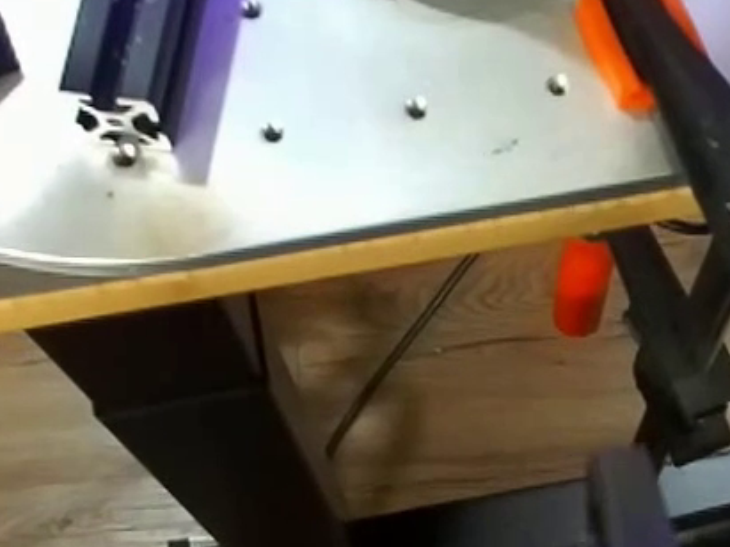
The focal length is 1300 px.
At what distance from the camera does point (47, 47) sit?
1.253ft

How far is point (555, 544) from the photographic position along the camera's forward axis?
1.104 meters

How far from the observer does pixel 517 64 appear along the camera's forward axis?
0.372 metres

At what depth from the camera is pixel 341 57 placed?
0.376 m

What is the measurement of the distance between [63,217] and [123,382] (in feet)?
0.707

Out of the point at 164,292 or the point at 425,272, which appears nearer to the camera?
the point at 164,292

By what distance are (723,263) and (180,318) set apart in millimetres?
241

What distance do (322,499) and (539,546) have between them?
0.360 m

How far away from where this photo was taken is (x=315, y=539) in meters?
0.901

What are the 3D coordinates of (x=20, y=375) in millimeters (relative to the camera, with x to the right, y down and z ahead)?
(-332, 103, 1317)

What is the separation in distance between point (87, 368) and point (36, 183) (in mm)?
198

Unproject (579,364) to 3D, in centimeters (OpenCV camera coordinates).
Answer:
(21.1, 8.9, 126.0)

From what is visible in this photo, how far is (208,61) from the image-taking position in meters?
0.378

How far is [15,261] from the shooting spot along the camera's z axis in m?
0.364

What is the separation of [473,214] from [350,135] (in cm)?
4.0

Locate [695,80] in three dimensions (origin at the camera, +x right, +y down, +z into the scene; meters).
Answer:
(0.085, -0.049, 0.334)

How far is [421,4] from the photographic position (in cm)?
38.1

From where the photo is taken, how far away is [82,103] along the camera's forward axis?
35.4cm

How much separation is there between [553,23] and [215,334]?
219 millimetres
